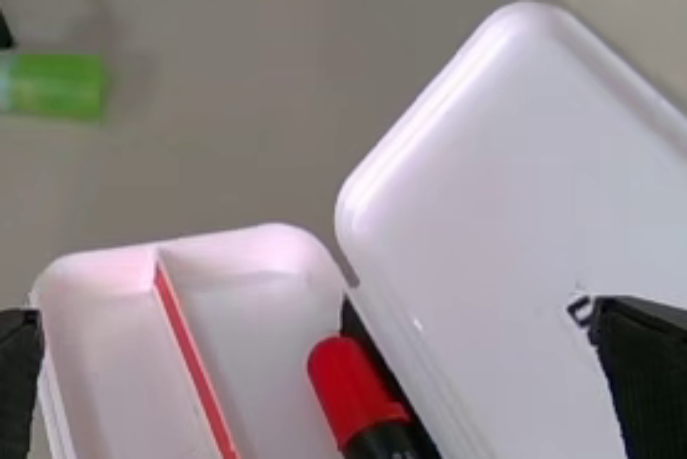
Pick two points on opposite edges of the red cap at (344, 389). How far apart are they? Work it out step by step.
Physical size ≈ 1.6 cm
Edge pixels: (321, 399), (378, 375)
Size in the image = √((378 − 321)² + (399 − 375)²) = 62 px
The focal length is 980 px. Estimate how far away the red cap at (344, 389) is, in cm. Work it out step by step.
Distance = focal length × physical size / size in the image = 980 × 1.6 / 62 = 25.3 cm
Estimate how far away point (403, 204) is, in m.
0.280
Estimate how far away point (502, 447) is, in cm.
24.1
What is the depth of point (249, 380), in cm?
27.6
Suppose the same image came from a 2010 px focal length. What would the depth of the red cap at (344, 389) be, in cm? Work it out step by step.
Distance = focal length × physical size / size in the image = 2010 × 1.6 / 62 = 51.9 cm
